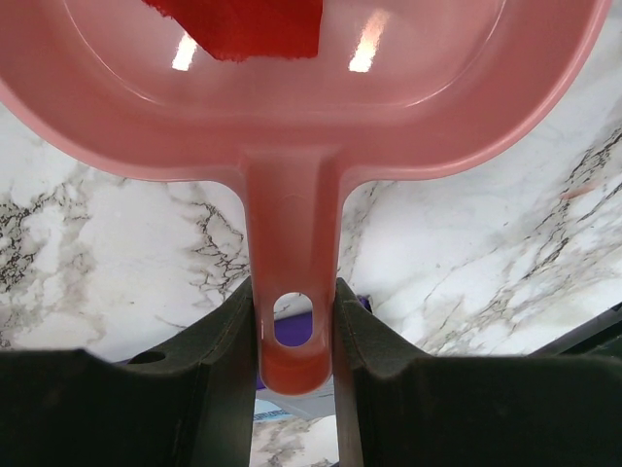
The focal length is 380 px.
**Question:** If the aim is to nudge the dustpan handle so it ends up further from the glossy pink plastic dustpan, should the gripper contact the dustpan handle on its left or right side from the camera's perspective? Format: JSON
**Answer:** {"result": "right"}

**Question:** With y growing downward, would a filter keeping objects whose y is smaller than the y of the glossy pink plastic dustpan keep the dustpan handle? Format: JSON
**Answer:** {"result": "no"}

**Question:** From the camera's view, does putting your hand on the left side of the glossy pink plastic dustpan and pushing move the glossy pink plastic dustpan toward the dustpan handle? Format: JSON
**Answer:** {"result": "no"}

